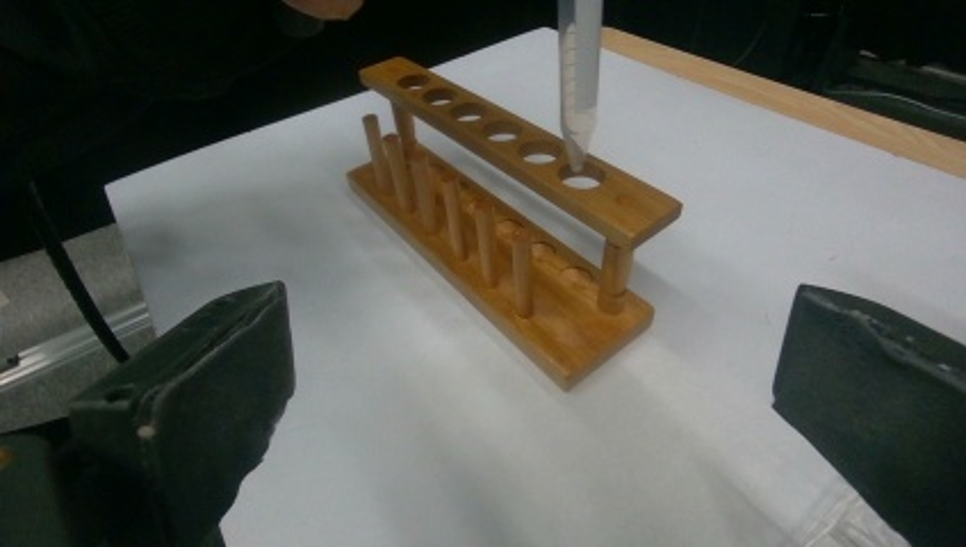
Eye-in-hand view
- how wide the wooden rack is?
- 101mm.
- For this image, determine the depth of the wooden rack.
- 277mm.
